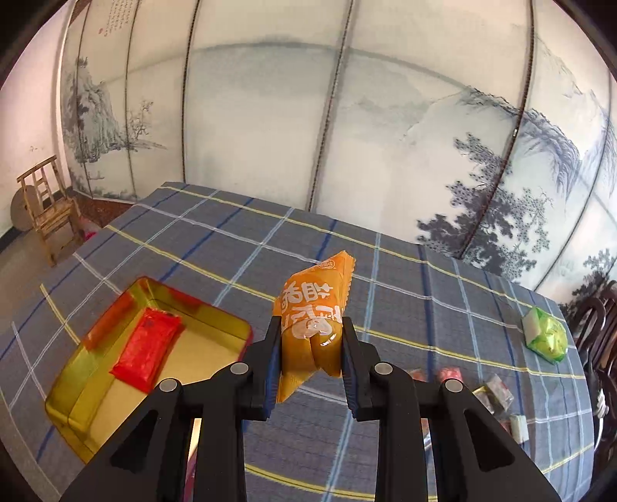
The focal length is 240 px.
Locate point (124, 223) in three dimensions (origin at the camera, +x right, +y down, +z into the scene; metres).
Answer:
(-0.418, -0.086, 0.411)

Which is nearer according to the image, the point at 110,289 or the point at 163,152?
the point at 110,289

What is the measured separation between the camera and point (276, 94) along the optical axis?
527mm

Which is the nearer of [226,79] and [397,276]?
[397,276]

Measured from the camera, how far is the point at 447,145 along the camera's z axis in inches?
18.99

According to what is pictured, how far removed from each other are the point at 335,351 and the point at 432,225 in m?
0.650

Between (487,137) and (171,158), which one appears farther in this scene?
(171,158)

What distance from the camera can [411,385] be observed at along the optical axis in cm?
6.4

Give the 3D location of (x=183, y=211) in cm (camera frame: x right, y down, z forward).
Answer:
(-28.7, -11.5, 47.9)

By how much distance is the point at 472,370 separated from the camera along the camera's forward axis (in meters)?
0.277

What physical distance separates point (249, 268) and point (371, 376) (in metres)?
0.325

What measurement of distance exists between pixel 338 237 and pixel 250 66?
54.5cm

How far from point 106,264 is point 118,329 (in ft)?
0.552

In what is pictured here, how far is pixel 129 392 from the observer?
0.599ft

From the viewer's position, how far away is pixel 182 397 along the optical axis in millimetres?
61

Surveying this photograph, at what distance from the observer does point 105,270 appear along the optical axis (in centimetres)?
30.3

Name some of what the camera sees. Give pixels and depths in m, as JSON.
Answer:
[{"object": "counter", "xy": [405, 286], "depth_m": 0.404}, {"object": "orange snack pack", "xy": [314, 328], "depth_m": 0.094}]

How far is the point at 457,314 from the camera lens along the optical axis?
1.205 feet
